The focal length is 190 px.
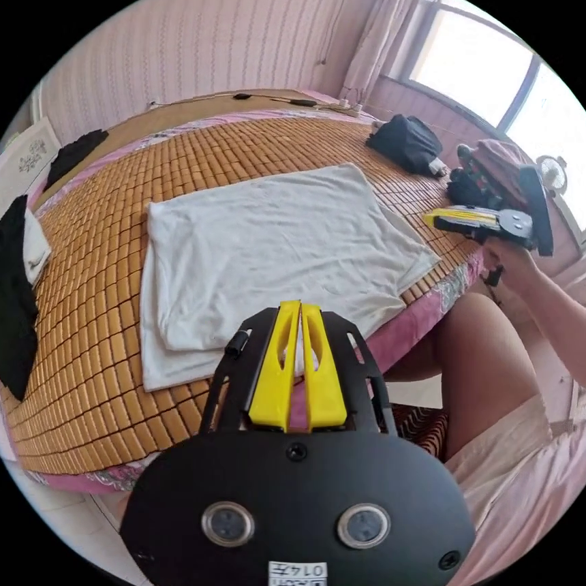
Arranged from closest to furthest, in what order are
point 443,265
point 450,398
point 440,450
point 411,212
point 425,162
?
1. point 440,450
2. point 450,398
3. point 443,265
4. point 411,212
5. point 425,162

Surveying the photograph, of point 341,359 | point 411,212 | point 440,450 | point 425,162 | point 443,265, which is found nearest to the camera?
point 341,359

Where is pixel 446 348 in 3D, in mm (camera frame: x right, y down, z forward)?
(323, 115, 314)

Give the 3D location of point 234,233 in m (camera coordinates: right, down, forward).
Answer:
(-0.095, -0.097, 0.297)

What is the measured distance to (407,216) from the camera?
1.276 ft

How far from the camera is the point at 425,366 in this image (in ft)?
1.342

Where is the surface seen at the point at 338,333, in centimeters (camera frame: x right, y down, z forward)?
(2.3, 2.1, 9.4)

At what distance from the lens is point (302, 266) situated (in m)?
0.282

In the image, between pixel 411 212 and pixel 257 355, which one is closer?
pixel 257 355

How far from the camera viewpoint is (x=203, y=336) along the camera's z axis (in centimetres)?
22.1

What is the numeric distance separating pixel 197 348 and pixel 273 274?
0.460 ft

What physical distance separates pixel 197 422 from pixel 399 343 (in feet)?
0.993

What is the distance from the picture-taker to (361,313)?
258mm

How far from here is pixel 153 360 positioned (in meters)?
0.198

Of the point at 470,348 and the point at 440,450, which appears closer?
the point at 440,450

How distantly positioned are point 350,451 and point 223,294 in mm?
237

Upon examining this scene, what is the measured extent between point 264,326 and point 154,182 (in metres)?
0.503

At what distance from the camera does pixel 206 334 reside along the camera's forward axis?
22.2cm

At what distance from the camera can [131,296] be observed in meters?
0.230

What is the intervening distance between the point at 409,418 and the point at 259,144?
0.770 meters

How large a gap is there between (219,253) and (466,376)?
47.0 cm

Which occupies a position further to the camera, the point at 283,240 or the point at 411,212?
the point at 411,212

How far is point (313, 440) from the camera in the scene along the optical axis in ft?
0.152
